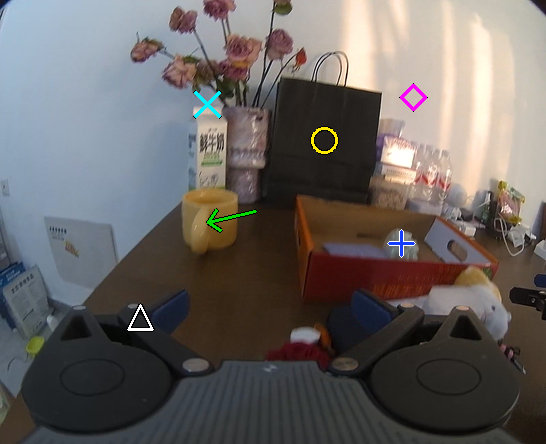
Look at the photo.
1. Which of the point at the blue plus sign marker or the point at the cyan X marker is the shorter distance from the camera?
Between the point at the cyan X marker and the point at the blue plus sign marker, the nearer to the camera turns out to be the point at the blue plus sign marker.
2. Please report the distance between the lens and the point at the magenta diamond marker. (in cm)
The point at the magenta diamond marker appears at a camera distance of 62.1 centimeters.
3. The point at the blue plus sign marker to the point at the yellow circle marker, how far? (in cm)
The straight-line distance between the point at the blue plus sign marker and the point at the yellow circle marker is 32.0 centimeters.
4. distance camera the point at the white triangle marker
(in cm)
From where the picture was taken, the point at the white triangle marker is about 8.0 centimeters away.
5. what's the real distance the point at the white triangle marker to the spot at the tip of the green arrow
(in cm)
The distance of the point at the white triangle marker from the spot at the tip of the green arrow is about 31.5 centimeters.
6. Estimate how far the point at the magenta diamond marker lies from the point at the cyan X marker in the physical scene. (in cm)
The Euclidean distance from the point at the cyan X marker to the point at the magenta diamond marker measures 62.5 centimeters.
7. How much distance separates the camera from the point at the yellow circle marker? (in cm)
The camera is separated from the point at the yellow circle marker by 58.4 centimeters.
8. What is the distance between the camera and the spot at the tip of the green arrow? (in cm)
The camera sees the spot at the tip of the green arrow at a depth of 38.9 centimeters.
